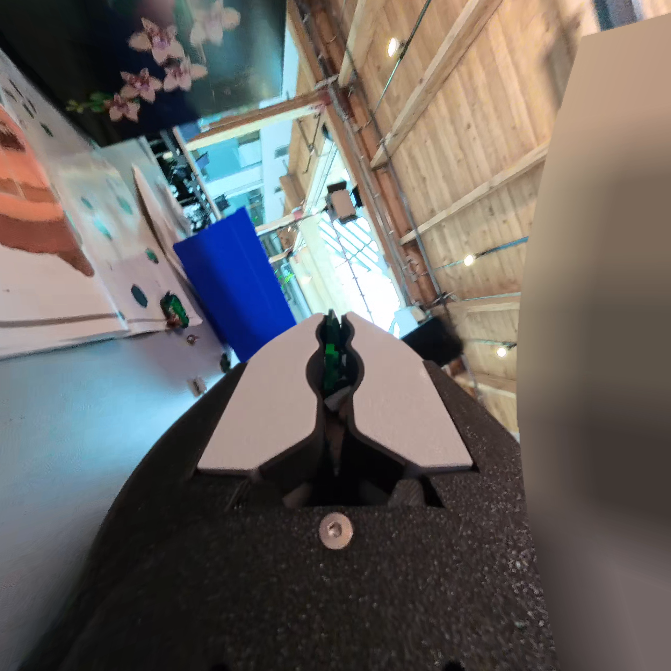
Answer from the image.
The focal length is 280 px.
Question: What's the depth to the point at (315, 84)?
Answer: 412.8 centimeters or so.

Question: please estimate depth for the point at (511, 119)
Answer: The camera is 250.4 centimeters from the point at (511, 119).

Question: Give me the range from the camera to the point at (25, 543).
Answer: It's about 6.7 centimeters away.

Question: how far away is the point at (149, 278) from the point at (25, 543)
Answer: The distance is about 21.3 centimeters.

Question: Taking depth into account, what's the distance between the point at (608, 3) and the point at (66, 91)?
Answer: Estimated: 254.1 centimeters.

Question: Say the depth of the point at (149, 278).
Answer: Somewhere near 23.7 centimeters.

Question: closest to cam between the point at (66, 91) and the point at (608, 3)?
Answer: The closer one is the point at (66, 91).

